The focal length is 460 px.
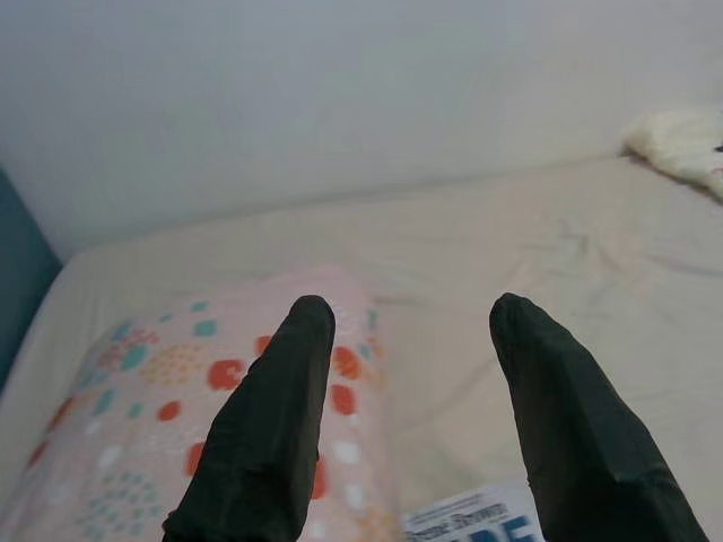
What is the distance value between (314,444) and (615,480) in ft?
0.15

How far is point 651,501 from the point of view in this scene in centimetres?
5.8

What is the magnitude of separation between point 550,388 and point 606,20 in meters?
1.02

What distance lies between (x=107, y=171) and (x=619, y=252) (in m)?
0.90

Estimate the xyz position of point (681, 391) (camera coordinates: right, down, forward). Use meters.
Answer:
(0.379, 0.144, 0.548)

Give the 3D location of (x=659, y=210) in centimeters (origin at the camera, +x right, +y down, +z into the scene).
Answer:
(55.3, -11.3, 86.1)

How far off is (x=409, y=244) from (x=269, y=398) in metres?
0.74

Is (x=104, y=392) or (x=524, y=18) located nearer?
(x=104, y=392)

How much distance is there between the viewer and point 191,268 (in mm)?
788

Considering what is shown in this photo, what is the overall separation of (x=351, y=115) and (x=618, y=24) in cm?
54.2

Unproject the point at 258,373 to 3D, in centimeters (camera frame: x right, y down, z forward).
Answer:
(-1.8, 1.7, 7.5)

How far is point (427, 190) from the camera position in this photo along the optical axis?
950 mm

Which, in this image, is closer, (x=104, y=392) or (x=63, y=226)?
(x=104, y=392)

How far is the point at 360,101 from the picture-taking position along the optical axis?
2.768ft

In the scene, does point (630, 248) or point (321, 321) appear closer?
point (321, 321)

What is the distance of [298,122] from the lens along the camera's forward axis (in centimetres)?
83.9

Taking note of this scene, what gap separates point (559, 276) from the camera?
732mm

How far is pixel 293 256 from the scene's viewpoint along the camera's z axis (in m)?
0.79

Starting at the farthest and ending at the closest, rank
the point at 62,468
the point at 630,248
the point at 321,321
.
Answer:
the point at 630,248, the point at 62,468, the point at 321,321

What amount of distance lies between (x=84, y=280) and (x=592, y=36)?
1036 millimetres

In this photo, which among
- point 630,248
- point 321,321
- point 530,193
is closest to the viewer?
point 321,321

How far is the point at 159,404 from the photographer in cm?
38.9

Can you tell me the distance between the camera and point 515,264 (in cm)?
75.8
